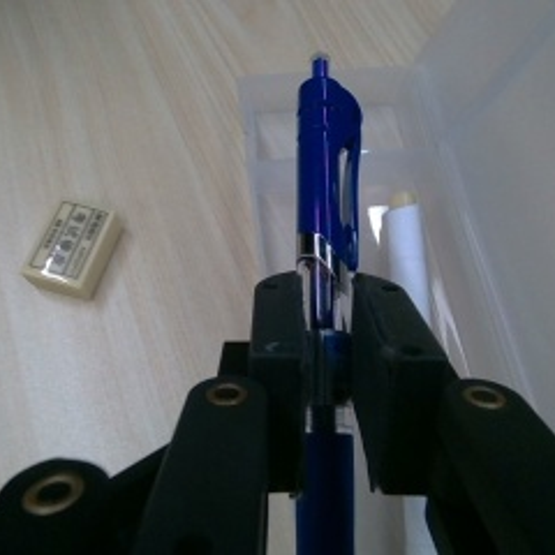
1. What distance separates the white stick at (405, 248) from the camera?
Somewhere near 17.9 cm.
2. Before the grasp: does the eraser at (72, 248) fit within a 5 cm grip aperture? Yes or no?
yes
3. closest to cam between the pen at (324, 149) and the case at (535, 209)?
Going with the pen.
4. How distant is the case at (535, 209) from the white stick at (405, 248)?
4.4 cm or so.
